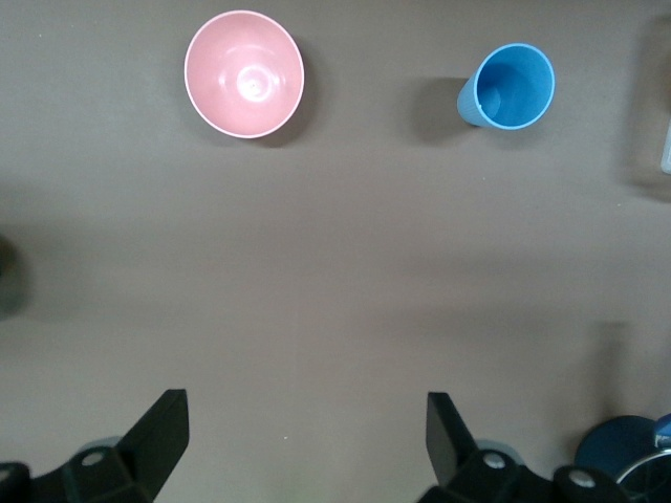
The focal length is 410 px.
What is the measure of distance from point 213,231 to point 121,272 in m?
0.145

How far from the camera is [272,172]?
0.529 m

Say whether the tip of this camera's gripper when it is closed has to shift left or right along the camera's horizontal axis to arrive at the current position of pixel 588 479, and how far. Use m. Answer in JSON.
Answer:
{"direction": "right", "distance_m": 0.069}

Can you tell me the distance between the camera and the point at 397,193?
53.5 cm

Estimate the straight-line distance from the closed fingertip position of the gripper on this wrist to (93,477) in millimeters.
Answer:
82

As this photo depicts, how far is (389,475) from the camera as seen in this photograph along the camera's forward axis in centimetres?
62.6

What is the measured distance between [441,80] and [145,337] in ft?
1.751

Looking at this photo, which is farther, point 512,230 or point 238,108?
point 512,230

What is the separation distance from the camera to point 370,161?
527 mm

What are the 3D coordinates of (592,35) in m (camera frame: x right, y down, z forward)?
(0.313, -0.268, 0.493)

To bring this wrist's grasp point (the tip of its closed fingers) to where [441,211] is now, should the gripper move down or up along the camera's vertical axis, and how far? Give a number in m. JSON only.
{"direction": "up", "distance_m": 0.116}

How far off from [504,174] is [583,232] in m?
0.137

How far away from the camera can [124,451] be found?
11.3 centimetres

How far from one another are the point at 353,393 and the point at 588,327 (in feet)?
1.147

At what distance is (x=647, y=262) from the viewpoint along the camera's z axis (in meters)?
0.554

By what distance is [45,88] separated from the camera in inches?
20.00

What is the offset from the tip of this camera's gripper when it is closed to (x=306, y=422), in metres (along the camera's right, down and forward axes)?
(-0.036, 0.195, 0.443)

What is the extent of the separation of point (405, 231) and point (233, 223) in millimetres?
230

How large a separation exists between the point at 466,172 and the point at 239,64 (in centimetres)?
31.5

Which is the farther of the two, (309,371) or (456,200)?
(309,371)

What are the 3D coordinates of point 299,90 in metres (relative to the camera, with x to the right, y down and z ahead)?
(-0.045, -0.188, 0.468)

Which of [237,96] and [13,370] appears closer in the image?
[237,96]

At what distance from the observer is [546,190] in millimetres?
533

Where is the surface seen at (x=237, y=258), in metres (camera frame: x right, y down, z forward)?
(-0.137, 0.007, 0.553)

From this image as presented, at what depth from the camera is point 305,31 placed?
19.42 inches
